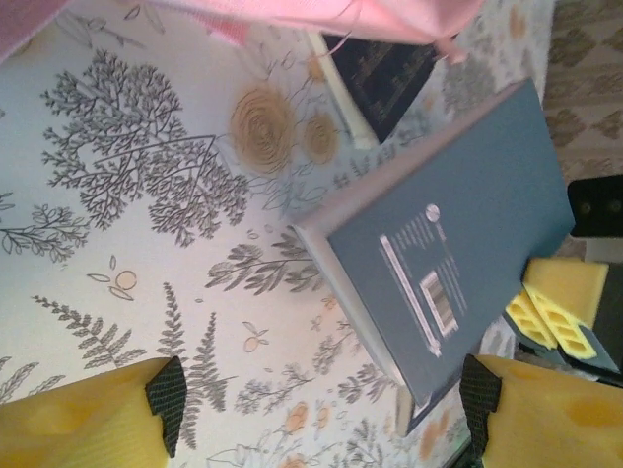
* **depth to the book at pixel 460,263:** 17.3 cm
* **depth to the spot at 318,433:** 24.2 cm
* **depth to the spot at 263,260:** 19.2 cm
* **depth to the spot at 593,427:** 6.0 cm
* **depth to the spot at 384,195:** 15.1 cm
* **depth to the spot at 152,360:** 8.7 cm
